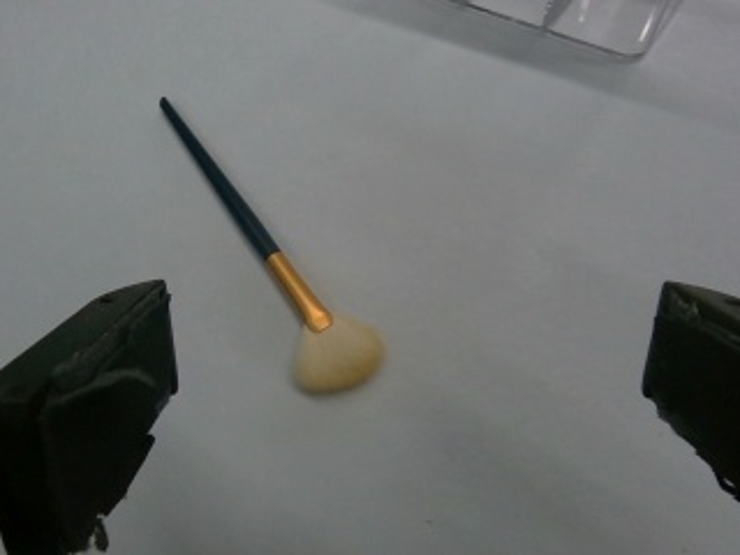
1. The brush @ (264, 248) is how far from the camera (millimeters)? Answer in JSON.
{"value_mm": 192}
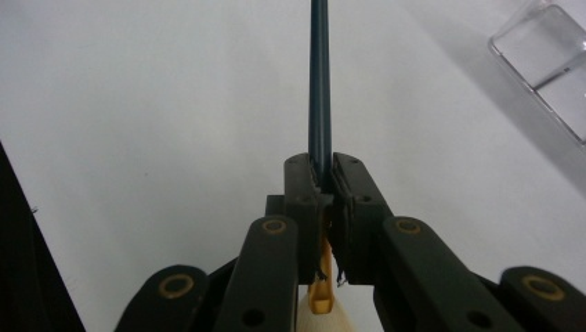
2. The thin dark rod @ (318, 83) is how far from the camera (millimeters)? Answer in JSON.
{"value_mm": 105}
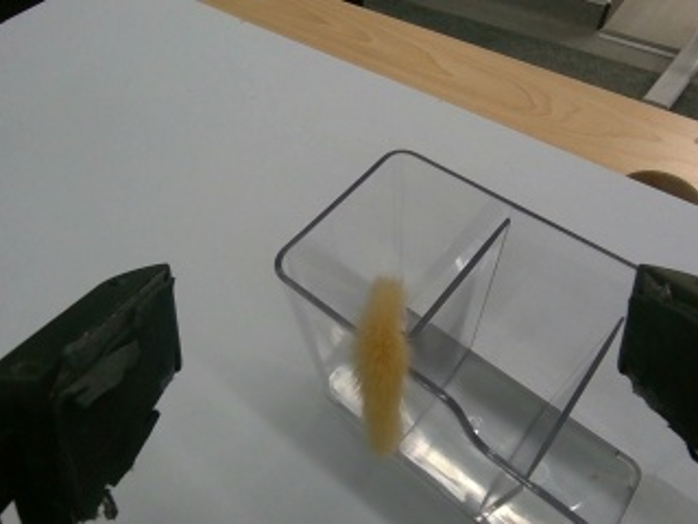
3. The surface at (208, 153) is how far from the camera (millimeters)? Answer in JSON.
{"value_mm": 315}
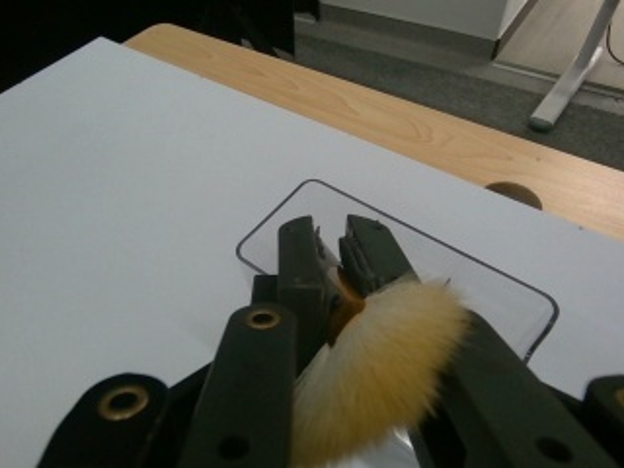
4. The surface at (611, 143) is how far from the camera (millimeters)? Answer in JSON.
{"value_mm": 1359}
